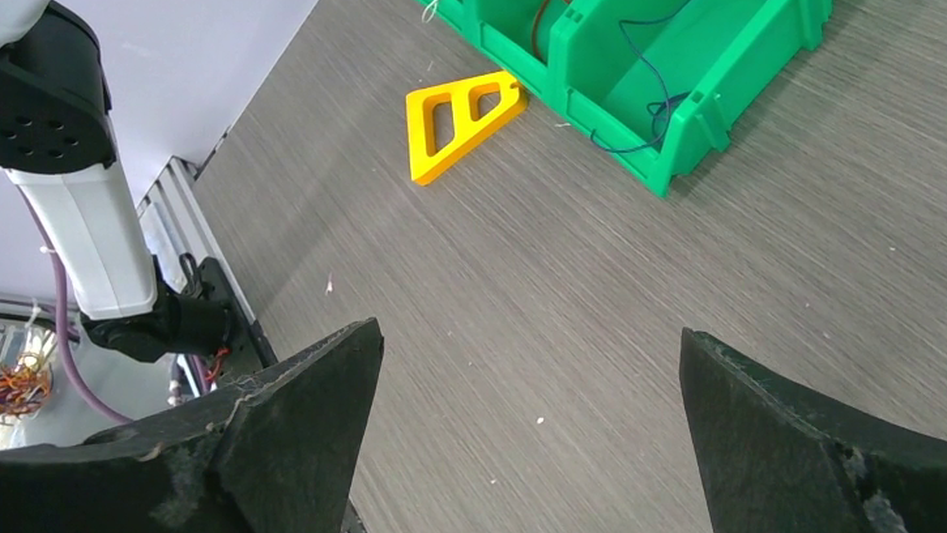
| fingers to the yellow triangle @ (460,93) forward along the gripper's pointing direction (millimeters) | 378 |
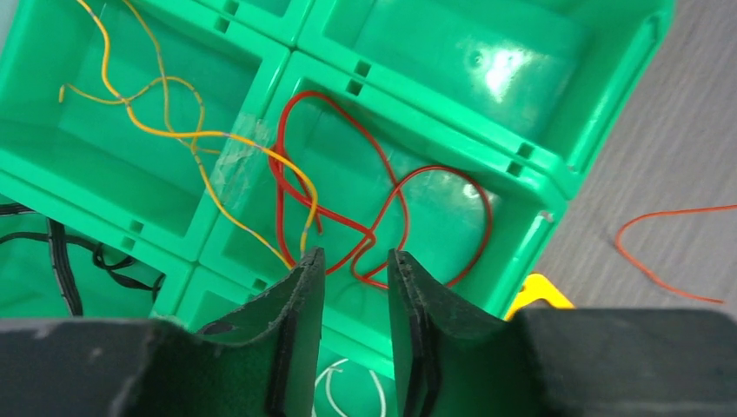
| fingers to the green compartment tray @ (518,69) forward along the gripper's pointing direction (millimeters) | 154 |
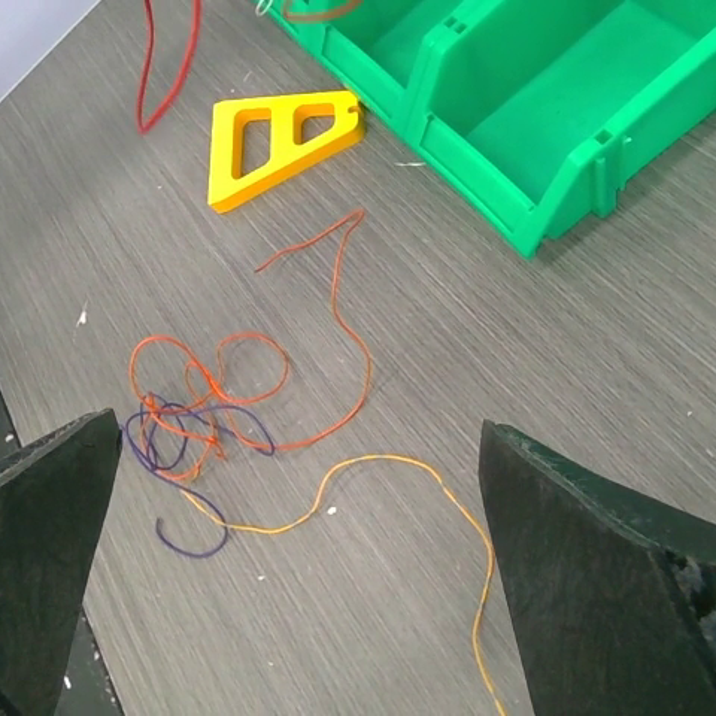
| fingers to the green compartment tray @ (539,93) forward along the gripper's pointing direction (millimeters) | 322 |
